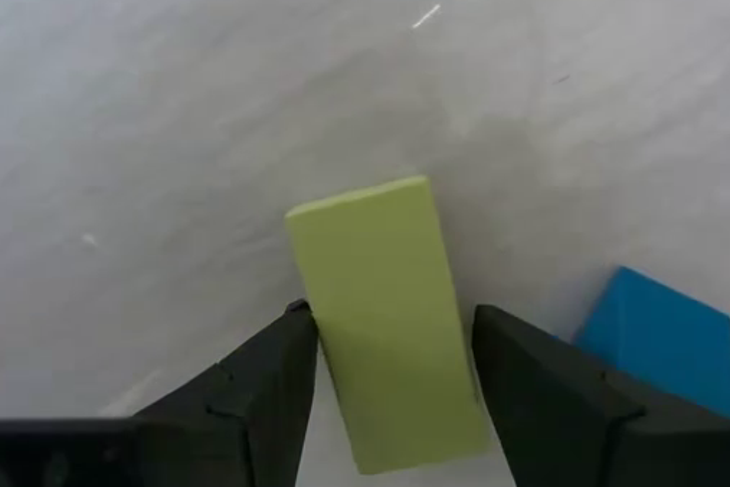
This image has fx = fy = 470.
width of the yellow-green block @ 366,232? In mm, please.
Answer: 28 millimetres
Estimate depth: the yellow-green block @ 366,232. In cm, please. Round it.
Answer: 9 centimetres
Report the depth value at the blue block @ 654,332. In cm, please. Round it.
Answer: 9 centimetres
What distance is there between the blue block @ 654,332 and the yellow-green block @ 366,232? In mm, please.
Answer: 63 millimetres
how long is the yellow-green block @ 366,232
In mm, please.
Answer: 60 millimetres
